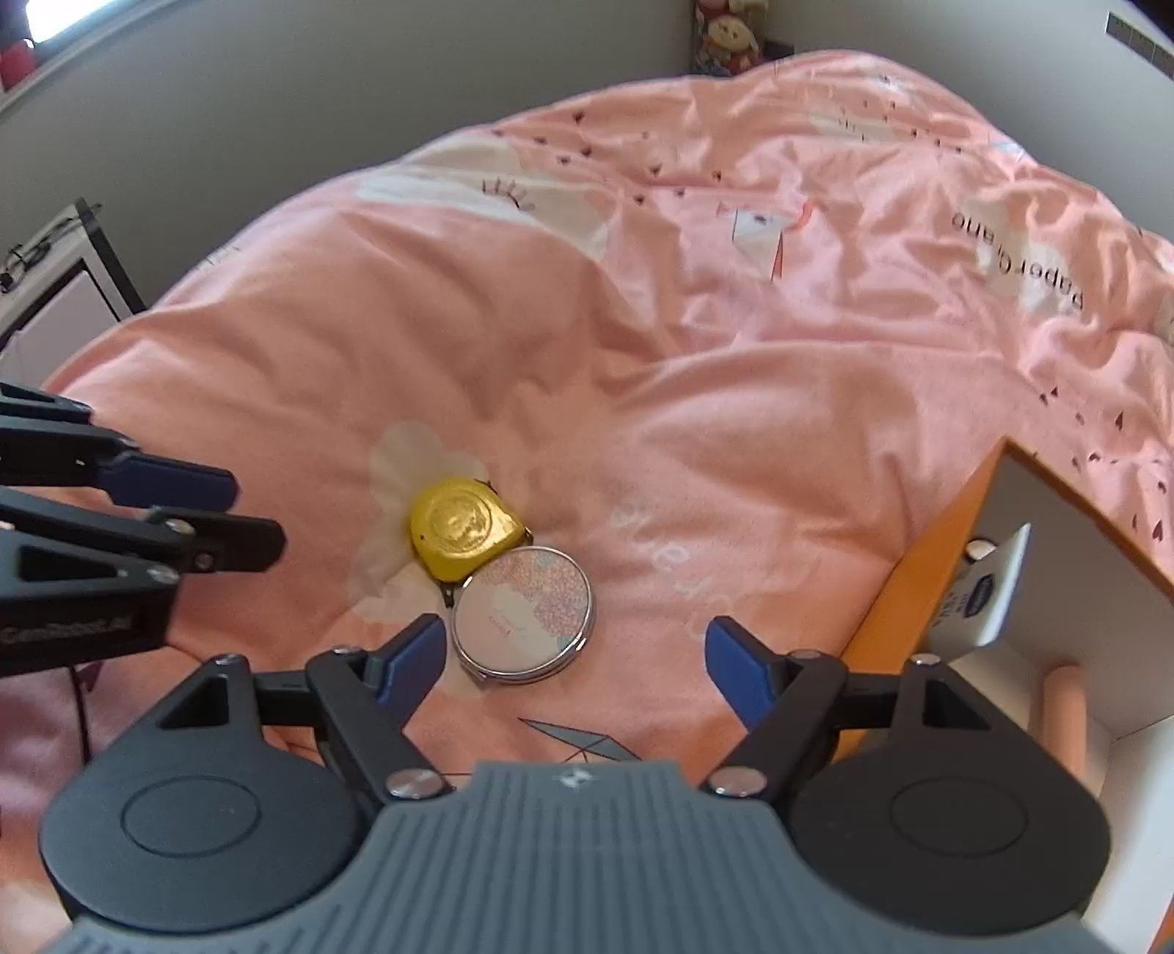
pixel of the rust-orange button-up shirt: no rust-orange button-up shirt in view
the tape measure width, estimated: 55 mm
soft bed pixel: (734, 353)
